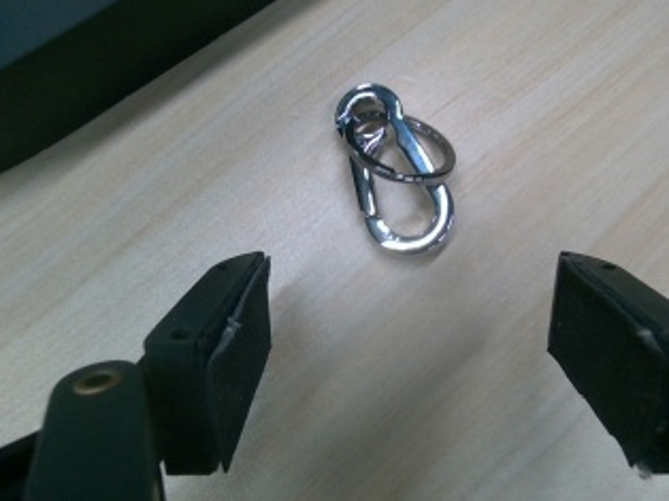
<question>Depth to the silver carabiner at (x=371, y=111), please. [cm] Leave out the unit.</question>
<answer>13.0</answer>
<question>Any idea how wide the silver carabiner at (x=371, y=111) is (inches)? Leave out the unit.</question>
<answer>1.1</answer>
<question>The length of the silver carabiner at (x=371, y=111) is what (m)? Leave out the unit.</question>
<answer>0.047</answer>
